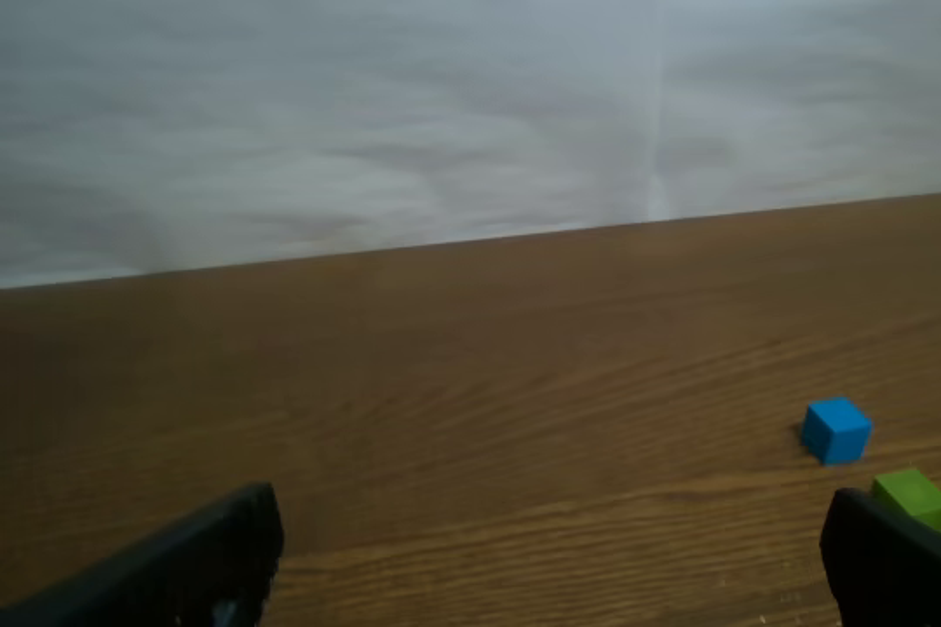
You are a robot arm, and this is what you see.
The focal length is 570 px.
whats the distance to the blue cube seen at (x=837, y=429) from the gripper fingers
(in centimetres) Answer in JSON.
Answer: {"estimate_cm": 28.5}
